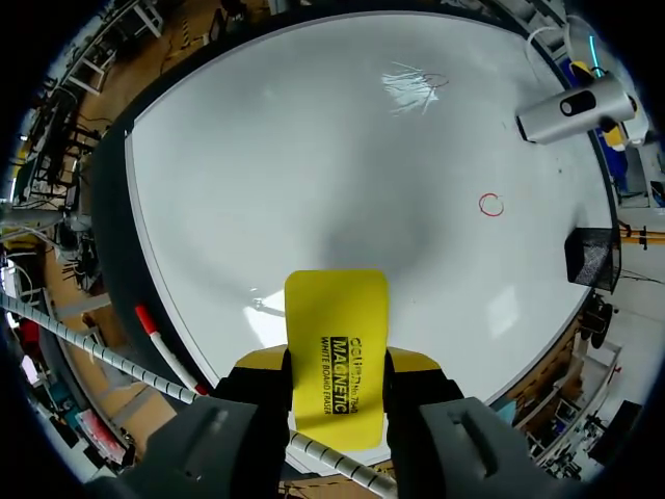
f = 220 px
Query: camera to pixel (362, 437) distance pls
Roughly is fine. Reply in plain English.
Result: 9 cm, roughly.
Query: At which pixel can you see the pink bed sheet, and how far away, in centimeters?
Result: This photo doesn't show any pink bed sheet.
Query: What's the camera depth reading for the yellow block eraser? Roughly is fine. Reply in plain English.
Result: Roughly 9 cm.
